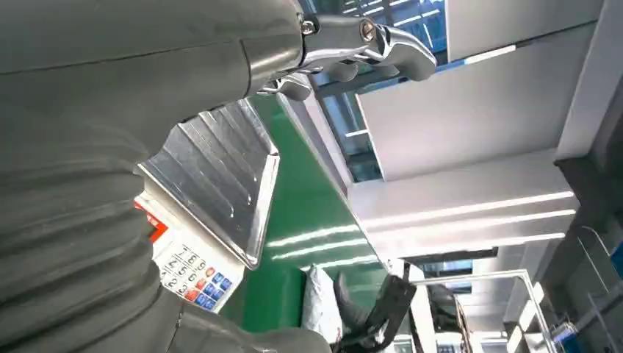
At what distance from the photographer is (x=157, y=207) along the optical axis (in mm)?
293
